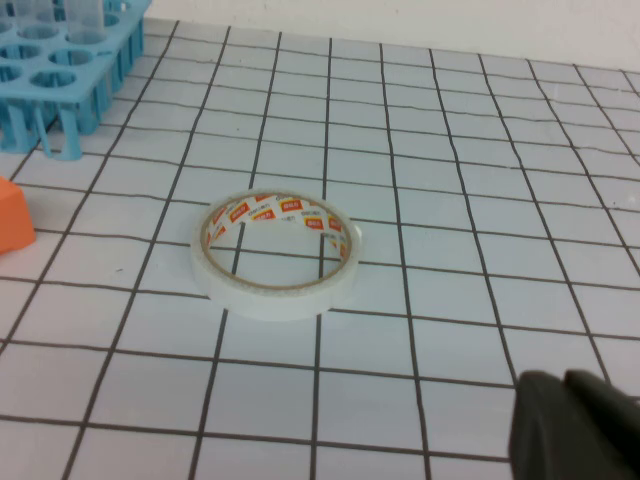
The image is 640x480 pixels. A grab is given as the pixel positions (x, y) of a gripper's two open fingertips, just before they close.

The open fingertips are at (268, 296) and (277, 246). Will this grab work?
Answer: No

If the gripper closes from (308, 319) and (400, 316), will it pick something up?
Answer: No

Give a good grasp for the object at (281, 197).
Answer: [[320, 259], [377, 264]]

